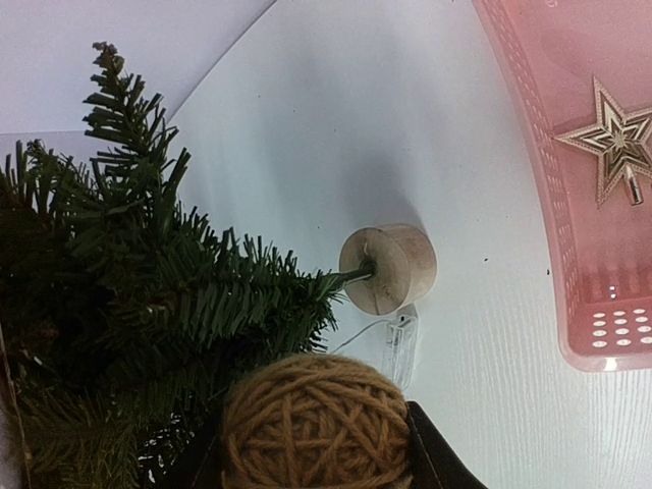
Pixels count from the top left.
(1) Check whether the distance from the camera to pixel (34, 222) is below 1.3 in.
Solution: No.
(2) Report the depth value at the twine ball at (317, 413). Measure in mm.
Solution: ~71 mm.
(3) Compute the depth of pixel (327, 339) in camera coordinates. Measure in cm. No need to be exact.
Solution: ~41 cm.
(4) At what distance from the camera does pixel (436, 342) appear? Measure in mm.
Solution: ~303 mm.
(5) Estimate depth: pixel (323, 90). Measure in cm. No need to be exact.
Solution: ~36 cm.
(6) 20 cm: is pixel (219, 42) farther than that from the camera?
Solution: Yes.
